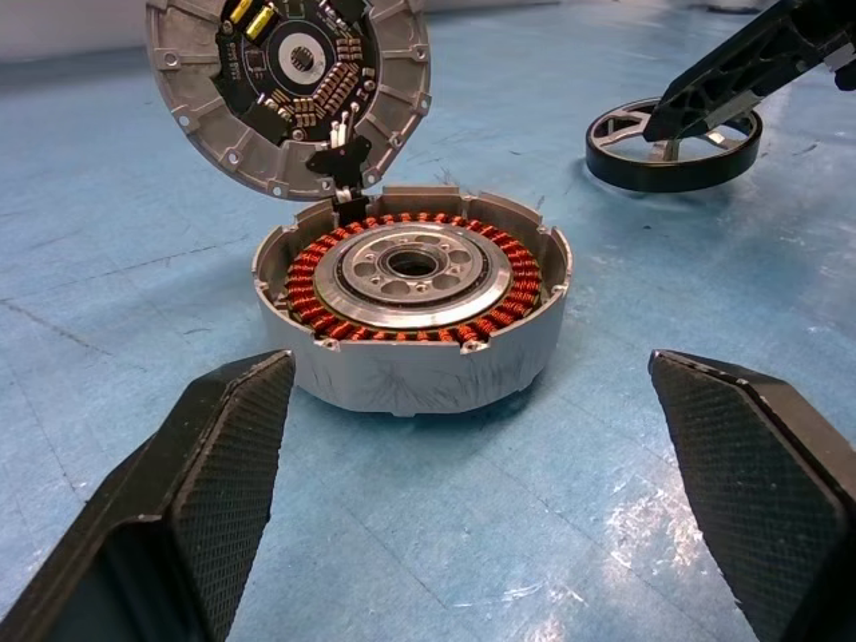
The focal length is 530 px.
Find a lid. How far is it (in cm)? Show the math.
Position in the image: (272, 83)
Endpoints: (165, 100), (430, 100)
Span in pixels = 430 − 165 = 265 px
Real span ≈ 9.1 cm
Depth = focal length × real span ÷ span in pixels = 530 × 9.1 ÷ 265 = 18.2 cm
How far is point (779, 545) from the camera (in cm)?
6.7
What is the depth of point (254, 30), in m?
0.170
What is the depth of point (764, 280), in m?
0.215
